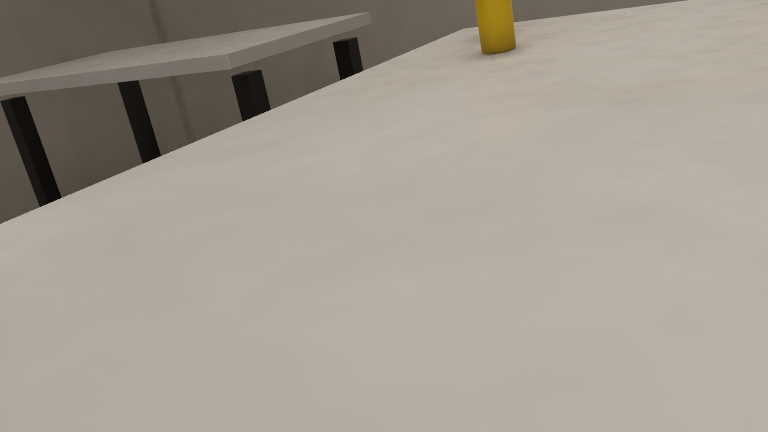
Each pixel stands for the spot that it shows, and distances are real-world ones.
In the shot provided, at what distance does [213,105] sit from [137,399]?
14.205ft

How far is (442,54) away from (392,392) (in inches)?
30.26

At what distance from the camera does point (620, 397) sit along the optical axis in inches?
7.70

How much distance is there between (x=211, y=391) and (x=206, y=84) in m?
4.333

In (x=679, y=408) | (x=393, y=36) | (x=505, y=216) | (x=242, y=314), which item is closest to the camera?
(x=679, y=408)

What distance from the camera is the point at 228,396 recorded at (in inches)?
9.16

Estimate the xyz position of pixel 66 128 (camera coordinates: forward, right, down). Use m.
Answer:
(3.812, -1.779, -0.490)

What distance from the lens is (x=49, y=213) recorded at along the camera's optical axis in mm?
508

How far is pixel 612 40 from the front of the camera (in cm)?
78.5

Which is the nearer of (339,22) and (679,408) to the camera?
(679,408)

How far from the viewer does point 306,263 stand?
330mm

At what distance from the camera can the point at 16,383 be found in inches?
10.58

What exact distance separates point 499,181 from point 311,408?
0.697ft

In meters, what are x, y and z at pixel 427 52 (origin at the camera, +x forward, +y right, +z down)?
(0.978, 0.063, -0.235)

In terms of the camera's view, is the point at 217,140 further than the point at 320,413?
Yes

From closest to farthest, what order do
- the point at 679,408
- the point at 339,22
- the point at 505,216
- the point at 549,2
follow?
1. the point at 679,408
2. the point at 505,216
3. the point at 339,22
4. the point at 549,2

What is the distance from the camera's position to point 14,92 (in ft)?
7.098

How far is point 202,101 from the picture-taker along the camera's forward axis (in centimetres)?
441.4

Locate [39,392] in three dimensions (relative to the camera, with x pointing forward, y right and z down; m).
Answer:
(0.259, -0.131, 0.067)

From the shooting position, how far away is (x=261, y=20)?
3.934 meters

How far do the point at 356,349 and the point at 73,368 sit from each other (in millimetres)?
118

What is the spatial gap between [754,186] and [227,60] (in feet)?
4.974

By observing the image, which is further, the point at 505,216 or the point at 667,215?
the point at 505,216
